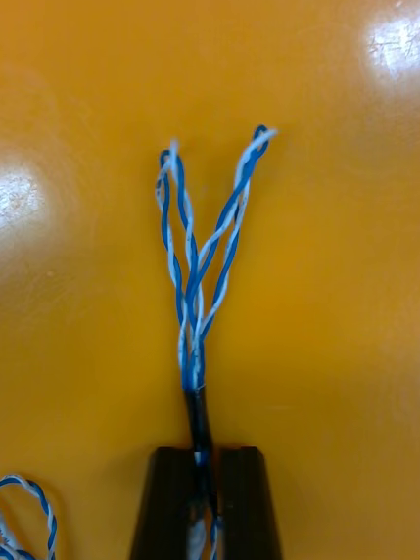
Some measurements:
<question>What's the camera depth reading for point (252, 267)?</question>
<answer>Approximately 3.5 inches.</answer>
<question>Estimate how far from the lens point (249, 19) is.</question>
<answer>Approximately 3.0 inches.</answer>
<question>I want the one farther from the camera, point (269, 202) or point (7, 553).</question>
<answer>Point (7, 553).</answer>
